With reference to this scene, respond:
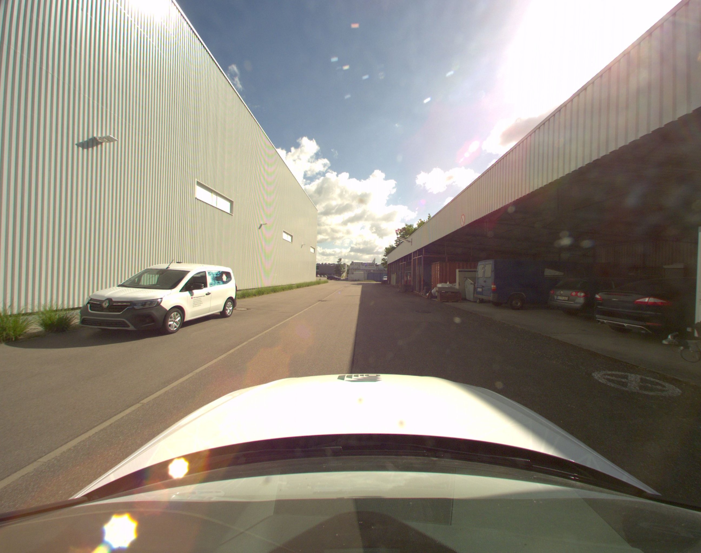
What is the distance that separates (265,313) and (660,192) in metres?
16.6

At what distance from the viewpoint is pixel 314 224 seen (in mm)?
49828

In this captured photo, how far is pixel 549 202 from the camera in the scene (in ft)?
42.6

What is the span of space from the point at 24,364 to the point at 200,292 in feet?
11.9

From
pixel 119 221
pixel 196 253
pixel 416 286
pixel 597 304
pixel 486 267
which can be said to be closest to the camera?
pixel 597 304

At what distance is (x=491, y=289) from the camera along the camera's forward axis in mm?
11899

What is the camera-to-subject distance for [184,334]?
21.8 feet

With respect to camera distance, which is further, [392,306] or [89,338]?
[392,306]

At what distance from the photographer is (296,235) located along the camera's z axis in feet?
121

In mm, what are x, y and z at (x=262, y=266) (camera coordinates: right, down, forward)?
(-8770, -805, 24692)

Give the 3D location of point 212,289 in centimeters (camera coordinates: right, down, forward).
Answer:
(-452, 45, 826)

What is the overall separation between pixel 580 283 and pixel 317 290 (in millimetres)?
20925

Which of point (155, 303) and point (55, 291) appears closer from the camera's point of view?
point (155, 303)

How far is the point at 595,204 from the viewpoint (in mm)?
12657

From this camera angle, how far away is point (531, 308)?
12.2 meters

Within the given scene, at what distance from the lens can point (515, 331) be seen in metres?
7.00

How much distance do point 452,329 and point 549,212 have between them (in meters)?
11.4

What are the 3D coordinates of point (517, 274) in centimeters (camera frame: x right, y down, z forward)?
(726, -2, 1173)

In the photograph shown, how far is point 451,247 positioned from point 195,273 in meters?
29.3

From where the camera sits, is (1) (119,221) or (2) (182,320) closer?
(2) (182,320)

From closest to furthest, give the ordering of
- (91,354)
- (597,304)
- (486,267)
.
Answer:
(91,354) → (597,304) → (486,267)

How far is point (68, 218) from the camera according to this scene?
8.44m

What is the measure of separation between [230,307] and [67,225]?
5584 mm
